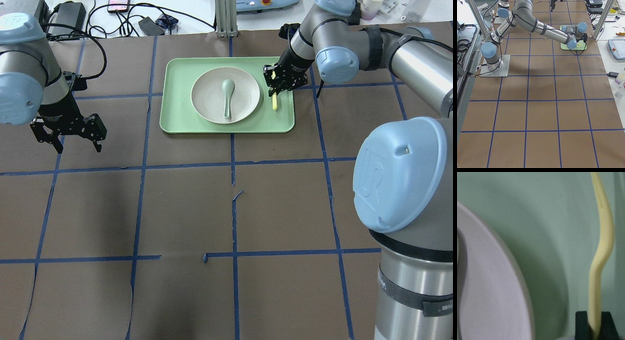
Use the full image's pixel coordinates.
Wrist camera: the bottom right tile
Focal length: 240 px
For the fingertips to be even with the plate located at (488, 287), the arm must advance 27 millimeters.
The distance from the fingertips to the fork located at (601, 246) is 57 millimeters.
Taken left-right from the claw, the plate located at (488, 287) is located 80 millimeters to the left.
